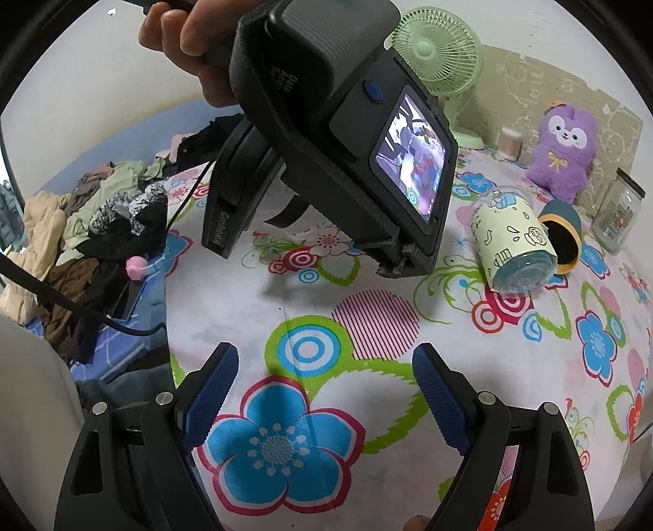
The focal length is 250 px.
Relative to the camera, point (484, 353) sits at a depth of 14.5 centimetres.
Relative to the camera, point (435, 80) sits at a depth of 35.3 centimetres.
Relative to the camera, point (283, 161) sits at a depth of 7.8 centimetres.
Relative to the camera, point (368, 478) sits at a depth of 10.1 centimetres.
